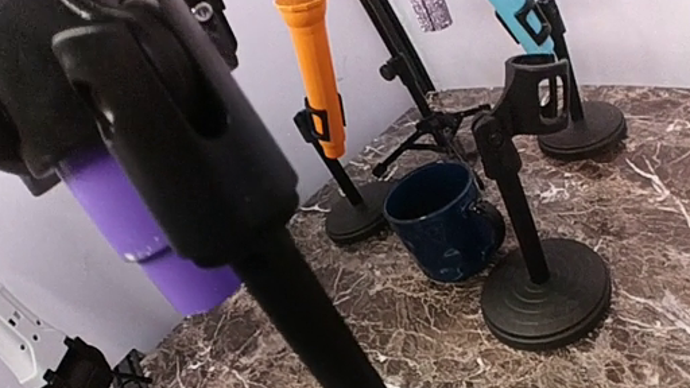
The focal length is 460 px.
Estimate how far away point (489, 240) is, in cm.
40.7
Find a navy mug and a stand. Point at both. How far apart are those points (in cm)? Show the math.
Navy mug: pixel (452, 229), depth ~ 38.4 cm
Stand: pixel (547, 295), depth ~ 33.0 cm
Offset in the image plane ~ 8.4 cm
Depth offset = 38.4 - 33.0 = 5.4 cm
Distance = sqrt(offset in the image plane**2 + depth offset**2) = sqrt(8.4**2 + 5.4**2) = 10.0 cm
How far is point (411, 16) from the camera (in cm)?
76.0
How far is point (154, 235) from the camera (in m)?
0.093
